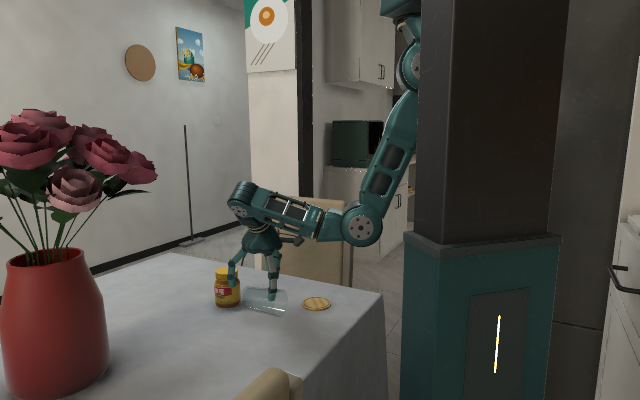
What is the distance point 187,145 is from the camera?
167.19 inches

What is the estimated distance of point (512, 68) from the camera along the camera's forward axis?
59.6cm

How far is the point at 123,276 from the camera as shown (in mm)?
1303

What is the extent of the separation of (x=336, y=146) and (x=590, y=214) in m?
2.727

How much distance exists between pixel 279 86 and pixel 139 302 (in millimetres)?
1970

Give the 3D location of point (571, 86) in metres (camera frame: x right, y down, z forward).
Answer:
(0.650, -0.293, 1.047)

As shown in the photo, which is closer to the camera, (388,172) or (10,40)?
(388,172)

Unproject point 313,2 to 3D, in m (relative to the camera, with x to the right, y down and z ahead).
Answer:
(-0.054, -1.634, 3.349)

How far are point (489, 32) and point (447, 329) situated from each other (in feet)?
1.452

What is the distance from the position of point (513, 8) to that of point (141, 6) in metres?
3.877

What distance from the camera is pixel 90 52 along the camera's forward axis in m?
3.262

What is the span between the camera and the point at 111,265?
11.705ft

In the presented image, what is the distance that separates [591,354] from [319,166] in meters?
2.757

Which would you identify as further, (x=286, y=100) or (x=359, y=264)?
(x=359, y=264)

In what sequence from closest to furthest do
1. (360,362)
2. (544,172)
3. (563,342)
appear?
1. (544,172)
2. (360,362)
3. (563,342)

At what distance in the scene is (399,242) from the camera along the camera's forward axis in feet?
14.043

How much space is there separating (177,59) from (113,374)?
382.6cm

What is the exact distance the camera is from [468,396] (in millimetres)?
658

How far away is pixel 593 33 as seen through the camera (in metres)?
1.008

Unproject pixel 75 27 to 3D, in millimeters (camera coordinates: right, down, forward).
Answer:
(-1898, -1339, 3143)

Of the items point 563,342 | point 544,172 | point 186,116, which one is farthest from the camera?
point 186,116

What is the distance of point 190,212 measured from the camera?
4254 mm

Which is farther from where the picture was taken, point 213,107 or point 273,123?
point 213,107
